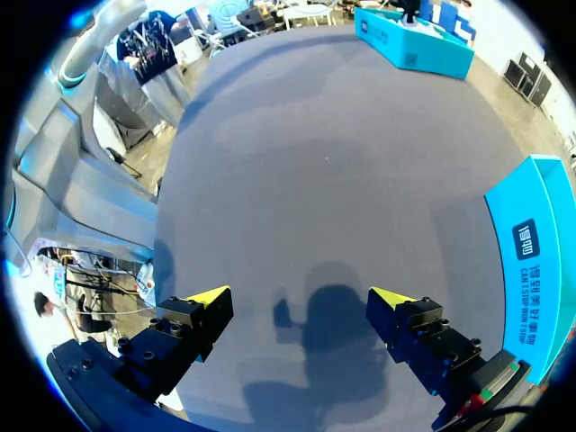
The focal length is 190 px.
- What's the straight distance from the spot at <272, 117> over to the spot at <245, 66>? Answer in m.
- That's roughly 0.356 m.
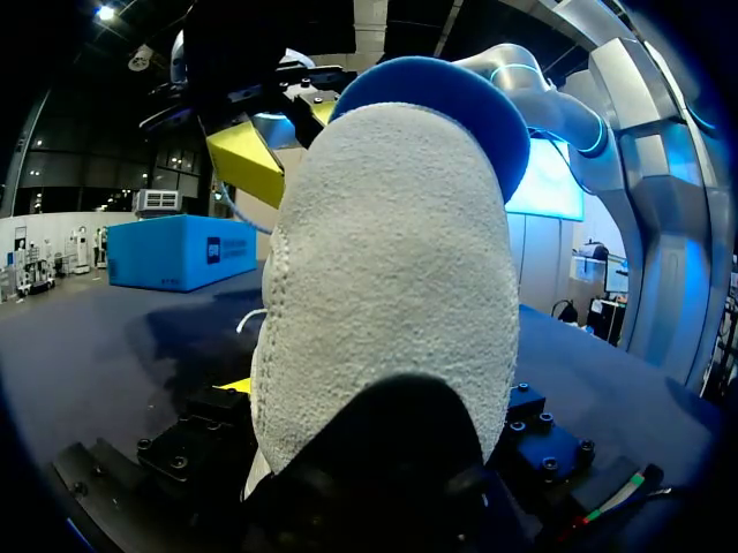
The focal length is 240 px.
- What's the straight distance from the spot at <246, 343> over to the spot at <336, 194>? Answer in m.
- That's roughly 0.196 m.
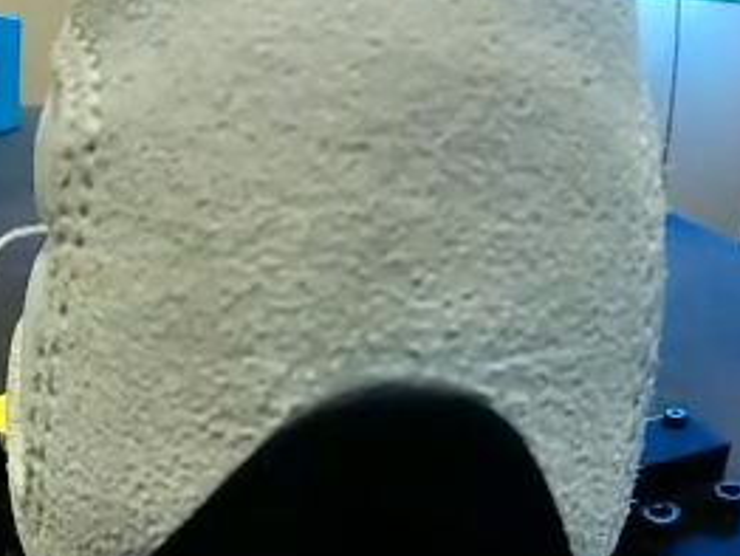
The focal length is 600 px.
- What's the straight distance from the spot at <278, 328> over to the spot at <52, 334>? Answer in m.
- That's roughly 0.020 m.
